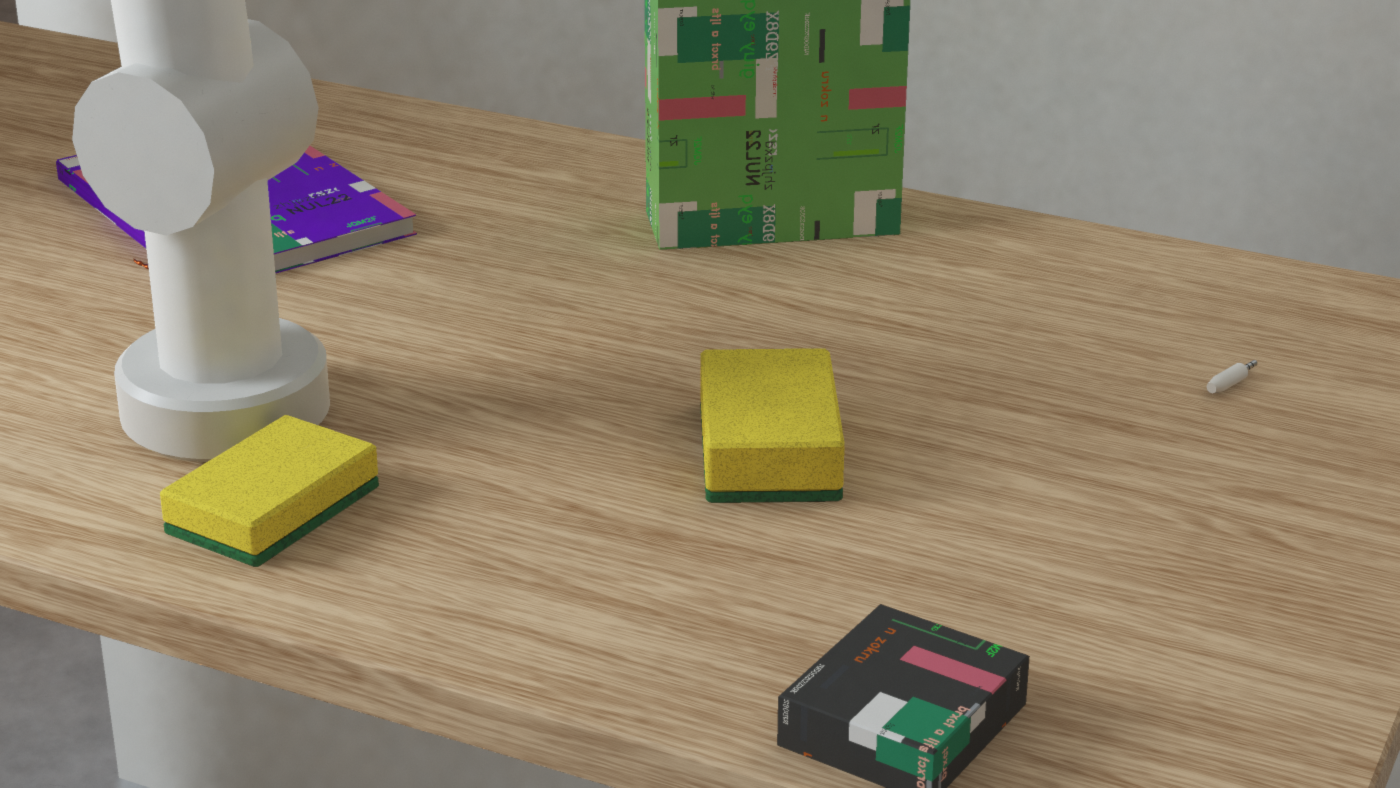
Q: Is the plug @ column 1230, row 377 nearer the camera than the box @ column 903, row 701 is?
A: nope
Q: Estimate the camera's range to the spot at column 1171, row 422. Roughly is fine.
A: about 1.3 meters
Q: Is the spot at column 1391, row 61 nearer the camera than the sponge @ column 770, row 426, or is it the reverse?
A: the sponge @ column 770, row 426
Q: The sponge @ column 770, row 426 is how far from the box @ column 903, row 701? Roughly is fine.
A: about 0.2 meters
